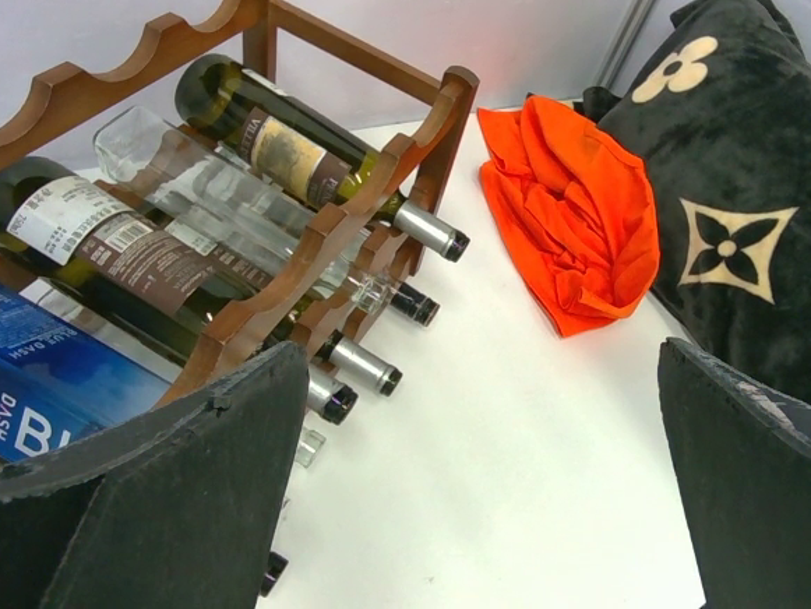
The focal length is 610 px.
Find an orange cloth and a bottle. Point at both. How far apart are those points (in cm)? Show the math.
Orange cloth: pixel (567, 189), depth: about 78.1 cm
Bottle: pixel (57, 225), depth: about 39.5 cm
Difference in the image plane: about 39.5 cm
Depth difference = 78.1 - 39.5 = 38.6 cm
Straight-line distance = sqrt(difference in the image plane^2 + depth difference^2) = sqrt(39.5^2 + 38.6^2) = 55.2 cm
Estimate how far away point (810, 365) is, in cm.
64.2
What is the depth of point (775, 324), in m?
0.67
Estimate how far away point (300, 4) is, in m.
0.68
